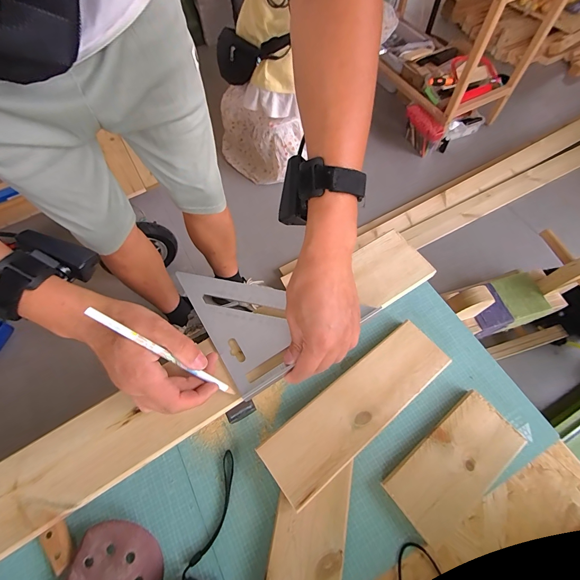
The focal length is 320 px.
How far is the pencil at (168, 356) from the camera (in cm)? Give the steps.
Edge pixels: (86, 309), (234, 393)
Actual size across the view ≈ 16.3 cm
Size in pixels = √((234 - 86)² + (393 - 309)²) = 170 px
Depth = focal length · actual size / size in pixels = 320 · 16.3 / 170 = 30.7 cm
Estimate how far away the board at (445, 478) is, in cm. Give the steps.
Edge pixels: (504, 419), (407, 519)
Actual size across the view ≈ 17.6 cm
Size in pixels = √((504 - 407)² + (519 - 419)²) = 139 px
Depth = focal length · actual size / size in pixels = 320 · 17.6 / 139 = 40.5 cm
